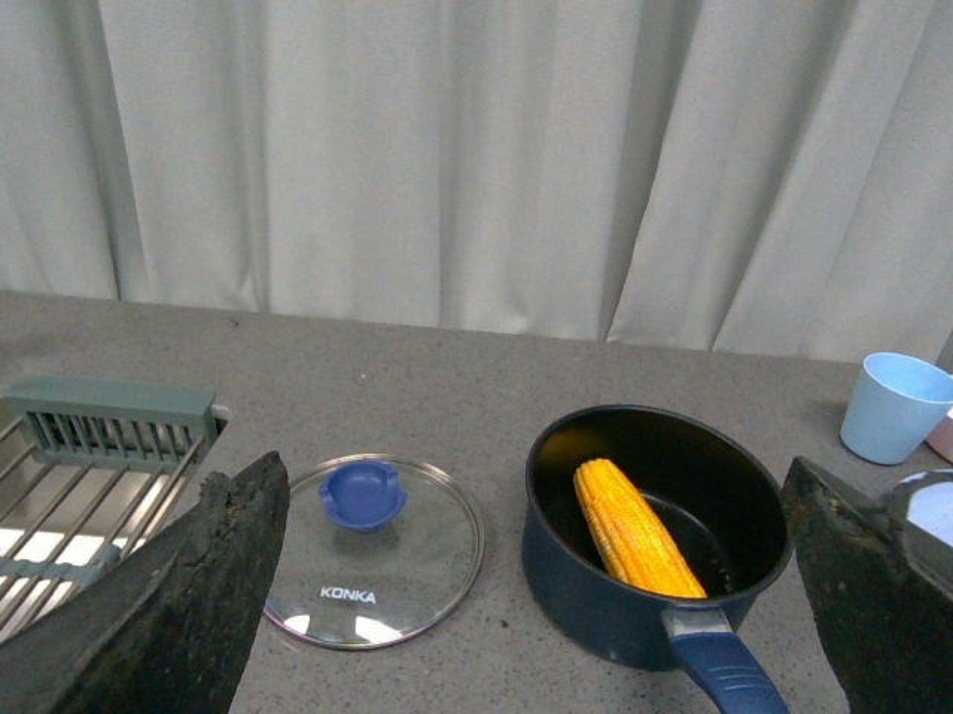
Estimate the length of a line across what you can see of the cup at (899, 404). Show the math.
Real span ≈ 10.6 cm
Endpoints: (878, 462), (917, 358)
Apparent span = √((917 - 878)² + (462 - 358)²) = 111 px
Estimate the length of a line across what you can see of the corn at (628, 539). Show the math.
Real span ≈ 4.5 cm
Endpoints: (601, 557), (658, 521)
Apparent span = √((658 - 601)² + (557 - 521)²) = 67 px
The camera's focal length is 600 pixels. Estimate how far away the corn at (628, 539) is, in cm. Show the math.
Depth = focal length × real span / apparent span = 600 × 4.5 / 67 = 40.3 cm
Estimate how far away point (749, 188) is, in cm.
61.0
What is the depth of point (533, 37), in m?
0.540
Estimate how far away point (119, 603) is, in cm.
6.5
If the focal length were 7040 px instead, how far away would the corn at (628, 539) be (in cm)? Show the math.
Depth = focal length × real span / apparent span = 7040 × 4.5 / 67 = 472.8 cm
